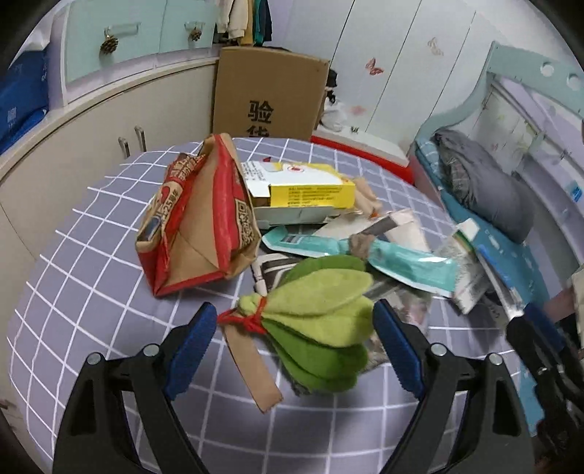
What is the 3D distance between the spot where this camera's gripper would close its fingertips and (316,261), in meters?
0.030

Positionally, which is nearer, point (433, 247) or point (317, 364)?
point (317, 364)

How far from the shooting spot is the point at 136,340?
4.39 inches

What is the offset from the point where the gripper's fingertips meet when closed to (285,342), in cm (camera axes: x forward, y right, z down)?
(-1.4, -0.5, 2.1)

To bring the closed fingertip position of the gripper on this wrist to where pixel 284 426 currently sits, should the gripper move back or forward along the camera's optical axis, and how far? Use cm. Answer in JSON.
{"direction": "back", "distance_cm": 2.9}

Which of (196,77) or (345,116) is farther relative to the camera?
(345,116)

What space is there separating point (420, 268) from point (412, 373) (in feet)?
0.315

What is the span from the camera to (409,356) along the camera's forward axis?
0.068 metres

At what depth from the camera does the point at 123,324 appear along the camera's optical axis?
0.114 m

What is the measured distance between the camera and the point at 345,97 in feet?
4.217

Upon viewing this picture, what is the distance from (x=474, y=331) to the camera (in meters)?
0.168

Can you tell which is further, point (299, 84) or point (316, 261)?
point (299, 84)

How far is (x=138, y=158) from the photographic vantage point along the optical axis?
23.1cm

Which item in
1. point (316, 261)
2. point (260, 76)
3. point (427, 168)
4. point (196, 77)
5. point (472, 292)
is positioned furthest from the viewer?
point (427, 168)

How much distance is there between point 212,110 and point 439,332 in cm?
109.1

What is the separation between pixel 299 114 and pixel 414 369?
3.114ft

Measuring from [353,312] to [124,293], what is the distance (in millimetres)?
158

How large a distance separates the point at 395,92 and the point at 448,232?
1456mm

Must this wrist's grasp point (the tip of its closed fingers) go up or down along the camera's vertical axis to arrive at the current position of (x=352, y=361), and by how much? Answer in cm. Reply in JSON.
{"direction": "down", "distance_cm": 3.1}

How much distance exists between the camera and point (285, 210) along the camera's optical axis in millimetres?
171

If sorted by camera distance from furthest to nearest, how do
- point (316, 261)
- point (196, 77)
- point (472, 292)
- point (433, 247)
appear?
point (196, 77), point (433, 247), point (472, 292), point (316, 261)

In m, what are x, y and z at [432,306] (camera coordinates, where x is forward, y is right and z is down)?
(0.181, 0.133, 0.060)

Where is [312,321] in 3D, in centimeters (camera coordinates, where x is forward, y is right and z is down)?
(11.6, 1.0, 4.2)

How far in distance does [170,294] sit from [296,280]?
91mm

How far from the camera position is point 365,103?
1.287 meters

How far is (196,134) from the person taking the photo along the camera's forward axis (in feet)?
2.611

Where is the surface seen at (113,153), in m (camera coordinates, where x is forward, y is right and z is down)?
(0.391, -0.448, -0.224)
